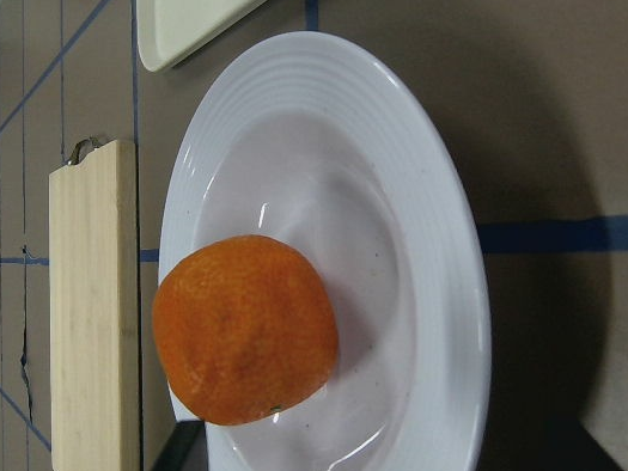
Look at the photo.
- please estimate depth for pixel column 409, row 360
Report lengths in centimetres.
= 20.0
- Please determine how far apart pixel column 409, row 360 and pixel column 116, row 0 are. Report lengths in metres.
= 0.435
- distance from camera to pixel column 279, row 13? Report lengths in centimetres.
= 28.0
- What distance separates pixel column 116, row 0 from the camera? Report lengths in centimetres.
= 48.8
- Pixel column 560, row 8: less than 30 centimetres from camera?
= Yes.
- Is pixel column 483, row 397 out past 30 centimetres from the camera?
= No.
